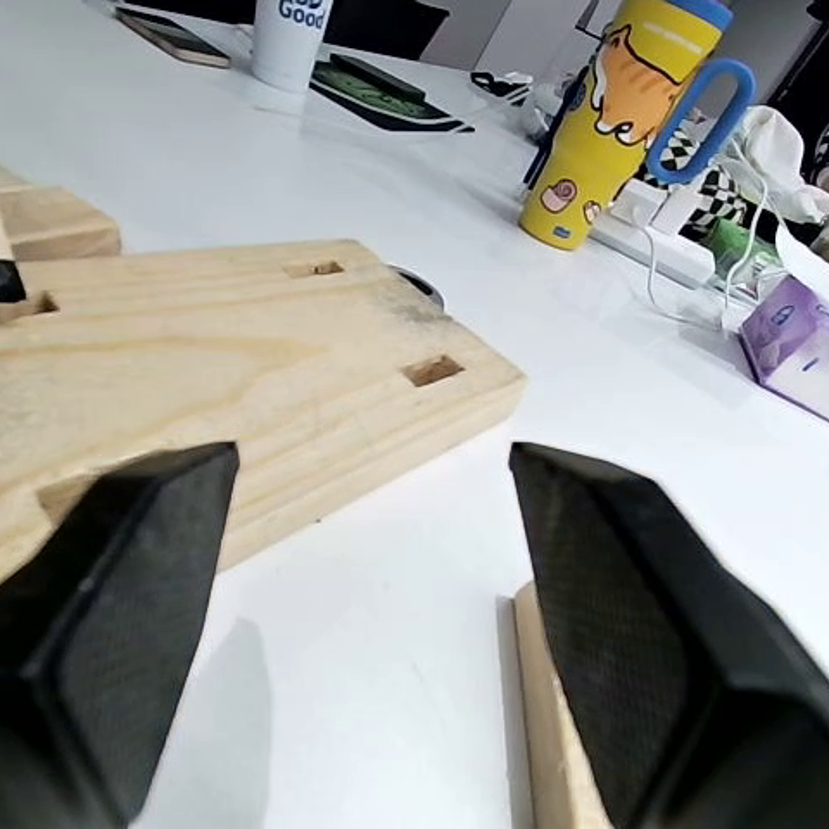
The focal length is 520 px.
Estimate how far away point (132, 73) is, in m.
0.471
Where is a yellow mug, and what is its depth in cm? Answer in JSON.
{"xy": [617, 125], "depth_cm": 44.9}
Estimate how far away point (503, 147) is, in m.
0.808
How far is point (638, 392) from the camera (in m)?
0.342
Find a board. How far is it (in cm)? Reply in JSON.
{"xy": [299, 353], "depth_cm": 20.5}
